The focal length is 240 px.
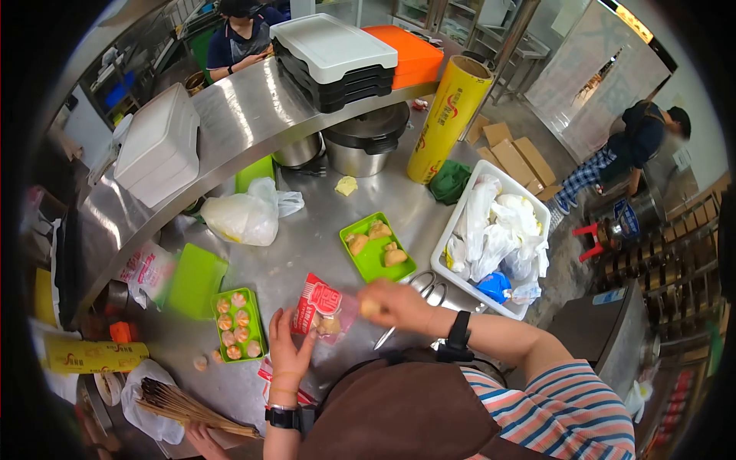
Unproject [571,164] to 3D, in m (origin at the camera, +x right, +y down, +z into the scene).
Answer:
(2.318, -0.954, 2.024)

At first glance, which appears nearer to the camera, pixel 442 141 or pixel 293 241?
pixel 442 141

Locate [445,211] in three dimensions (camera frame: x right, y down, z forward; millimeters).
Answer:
(186, -89, 644)

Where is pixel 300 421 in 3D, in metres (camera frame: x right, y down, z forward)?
(-0.132, 0.298, 0.294)

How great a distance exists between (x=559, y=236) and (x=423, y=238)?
1.904 meters

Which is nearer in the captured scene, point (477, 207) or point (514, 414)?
point (514, 414)

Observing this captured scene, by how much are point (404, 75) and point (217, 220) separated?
1.612ft

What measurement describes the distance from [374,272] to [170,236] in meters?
0.692

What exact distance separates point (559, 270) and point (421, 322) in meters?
1.907

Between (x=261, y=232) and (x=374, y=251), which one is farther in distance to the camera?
(x=374, y=251)

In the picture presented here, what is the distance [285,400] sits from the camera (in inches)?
12.22

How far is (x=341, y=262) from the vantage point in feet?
1.780

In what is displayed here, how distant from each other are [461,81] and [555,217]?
2108 millimetres

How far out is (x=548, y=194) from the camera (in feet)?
4.869

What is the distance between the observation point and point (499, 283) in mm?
482

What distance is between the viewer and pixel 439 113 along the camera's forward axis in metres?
0.407

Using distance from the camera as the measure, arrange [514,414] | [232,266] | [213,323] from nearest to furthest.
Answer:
1. [514,414]
2. [213,323]
3. [232,266]

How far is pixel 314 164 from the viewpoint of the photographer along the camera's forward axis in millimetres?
628

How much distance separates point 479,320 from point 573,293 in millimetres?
1958

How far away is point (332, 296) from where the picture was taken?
471 mm

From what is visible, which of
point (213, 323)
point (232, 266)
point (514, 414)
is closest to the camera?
point (514, 414)

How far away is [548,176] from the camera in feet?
5.163

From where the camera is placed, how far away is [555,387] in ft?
0.568
